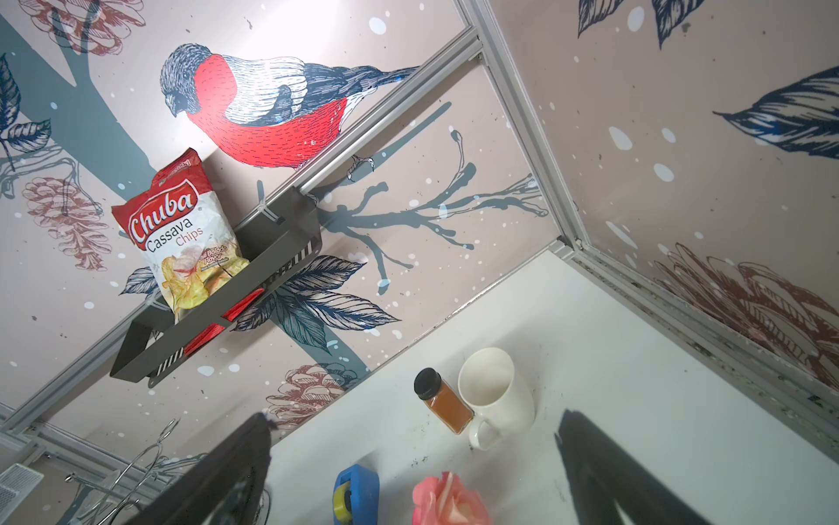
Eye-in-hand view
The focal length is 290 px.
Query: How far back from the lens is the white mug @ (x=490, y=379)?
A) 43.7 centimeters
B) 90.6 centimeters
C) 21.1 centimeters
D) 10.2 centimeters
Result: A
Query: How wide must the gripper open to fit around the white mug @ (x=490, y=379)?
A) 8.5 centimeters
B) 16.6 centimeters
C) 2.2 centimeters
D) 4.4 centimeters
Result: A
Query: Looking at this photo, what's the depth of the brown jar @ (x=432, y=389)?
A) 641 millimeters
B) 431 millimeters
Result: B
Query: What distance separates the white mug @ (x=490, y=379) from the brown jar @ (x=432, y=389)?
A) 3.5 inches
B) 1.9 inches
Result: A
